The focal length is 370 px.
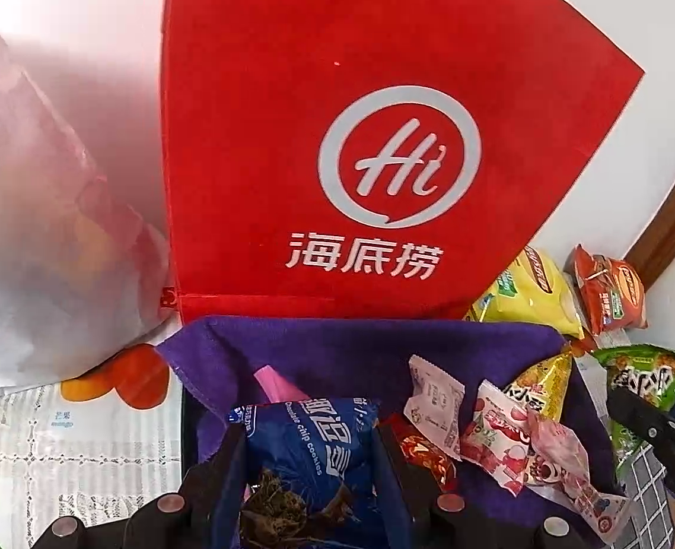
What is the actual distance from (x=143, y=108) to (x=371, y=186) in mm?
167

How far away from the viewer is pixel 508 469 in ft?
0.69

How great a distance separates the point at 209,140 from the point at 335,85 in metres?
0.06

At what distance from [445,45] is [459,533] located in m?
0.17

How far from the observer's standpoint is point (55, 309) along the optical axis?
0.482 feet

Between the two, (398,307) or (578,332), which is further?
(578,332)

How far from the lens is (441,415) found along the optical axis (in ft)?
0.74

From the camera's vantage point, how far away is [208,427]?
0.18m

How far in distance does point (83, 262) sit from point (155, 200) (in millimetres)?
106

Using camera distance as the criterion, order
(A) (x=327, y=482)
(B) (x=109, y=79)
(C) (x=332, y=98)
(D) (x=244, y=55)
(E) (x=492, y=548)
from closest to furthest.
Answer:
1. (E) (x=492, y=548)
2. (A) (x=327, y=482)
3. (D) (x=244, y=55)
4. (C) (x=332, y=98)
5. (B) (x=109, y=79)

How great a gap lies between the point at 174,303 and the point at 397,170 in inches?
7.27

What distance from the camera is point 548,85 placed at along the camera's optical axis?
0.14m

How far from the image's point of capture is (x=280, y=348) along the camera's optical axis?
23.8 centimetres

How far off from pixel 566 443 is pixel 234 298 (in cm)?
25.6

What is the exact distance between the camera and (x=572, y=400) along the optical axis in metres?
0.27

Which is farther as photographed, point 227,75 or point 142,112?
point 142,112

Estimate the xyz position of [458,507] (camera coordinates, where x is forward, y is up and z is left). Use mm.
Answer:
(67, -51, -29)

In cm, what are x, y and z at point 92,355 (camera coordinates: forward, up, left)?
(19.2, -4.6, 15.7)

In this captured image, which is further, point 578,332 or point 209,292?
point 578,332

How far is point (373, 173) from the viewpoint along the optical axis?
175 millimetres

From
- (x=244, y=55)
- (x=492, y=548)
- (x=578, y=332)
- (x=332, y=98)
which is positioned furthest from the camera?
(x=578, y=332)

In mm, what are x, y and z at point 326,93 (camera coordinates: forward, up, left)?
(140, 77, 3)

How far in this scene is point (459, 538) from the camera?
0.185 feet
